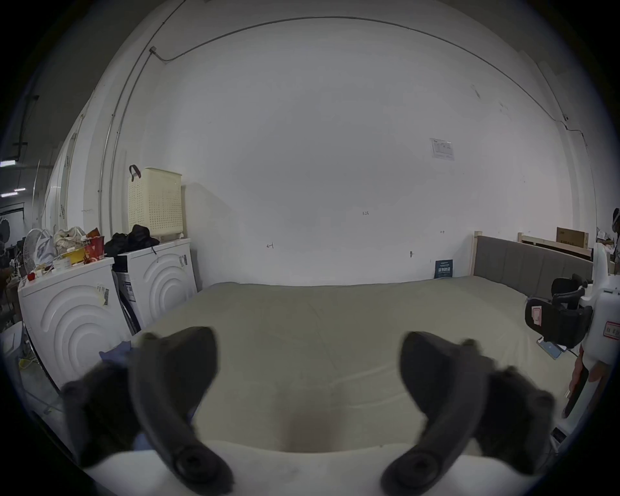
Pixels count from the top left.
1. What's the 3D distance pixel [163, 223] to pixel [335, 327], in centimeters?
About 119.6 cm.
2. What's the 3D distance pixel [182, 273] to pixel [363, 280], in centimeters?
About 123.6 cm.
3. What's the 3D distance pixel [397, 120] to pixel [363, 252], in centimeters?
About 99.8 cm.
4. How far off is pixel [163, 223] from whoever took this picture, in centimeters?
About 95.1 cm.
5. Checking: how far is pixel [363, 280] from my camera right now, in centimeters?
About 121.0 cm.
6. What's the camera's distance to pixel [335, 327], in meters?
About 0.679 m.
